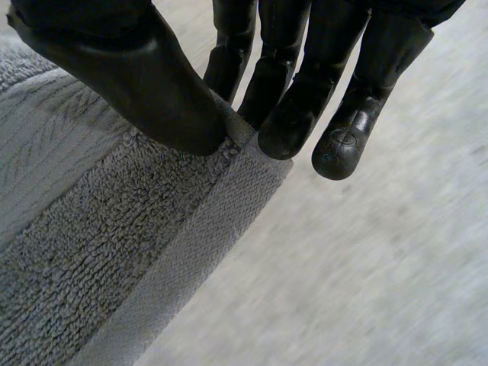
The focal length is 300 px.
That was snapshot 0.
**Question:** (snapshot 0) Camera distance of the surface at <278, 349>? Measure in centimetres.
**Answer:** 49.9 cm from the camera.

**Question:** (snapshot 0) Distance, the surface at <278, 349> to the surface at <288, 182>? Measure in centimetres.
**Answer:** They're about 28.3 cm apart.

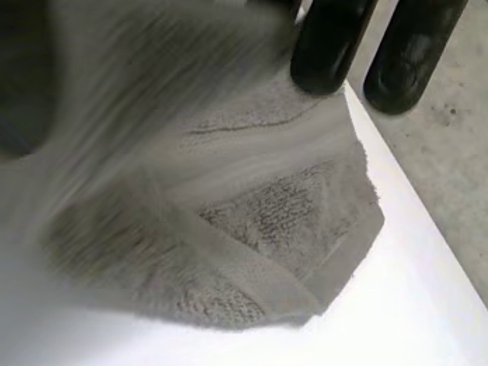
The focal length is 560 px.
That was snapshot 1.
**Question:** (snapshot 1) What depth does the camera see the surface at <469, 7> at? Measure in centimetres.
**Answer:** 56.8 cm.

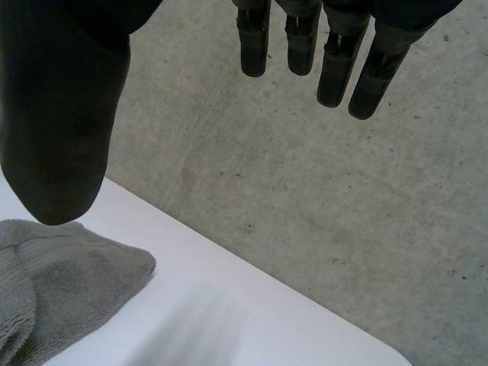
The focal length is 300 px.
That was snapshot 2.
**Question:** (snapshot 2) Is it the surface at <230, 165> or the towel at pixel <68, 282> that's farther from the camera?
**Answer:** The more distant is the surface at <230, 165>.

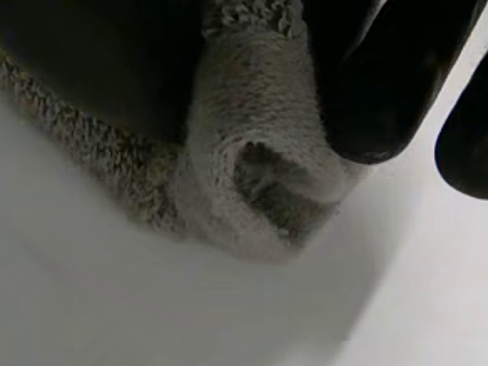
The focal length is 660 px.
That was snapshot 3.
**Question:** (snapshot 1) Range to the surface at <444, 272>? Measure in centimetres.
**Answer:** The camera is 52.8 cm from the surface at <444, 272>.

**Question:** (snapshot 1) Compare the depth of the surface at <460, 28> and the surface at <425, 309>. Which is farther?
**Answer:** It would be the surface at <460, 28>.

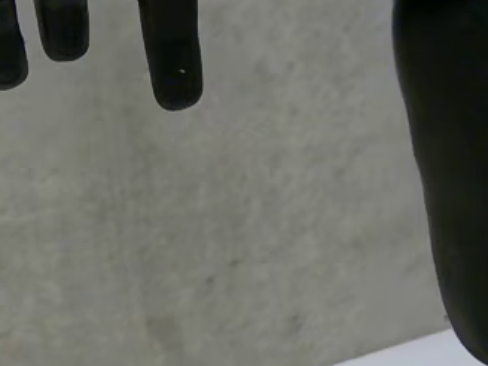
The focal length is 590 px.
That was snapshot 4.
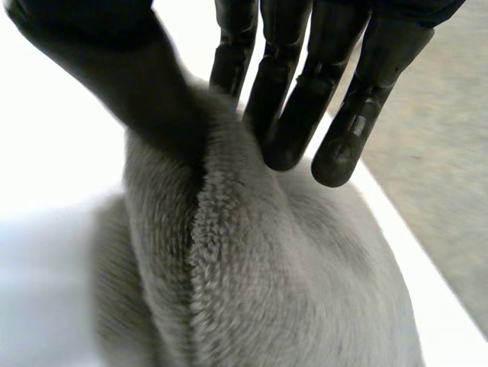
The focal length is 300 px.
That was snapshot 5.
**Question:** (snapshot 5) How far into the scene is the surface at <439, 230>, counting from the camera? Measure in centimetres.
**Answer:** Roughly 58.8 cm.

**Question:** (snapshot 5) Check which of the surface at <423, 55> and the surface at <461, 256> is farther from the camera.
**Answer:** The surface at <423, 55> is further away.

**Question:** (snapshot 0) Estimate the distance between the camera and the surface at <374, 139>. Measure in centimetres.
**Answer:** About 55.8 cm from the camera.

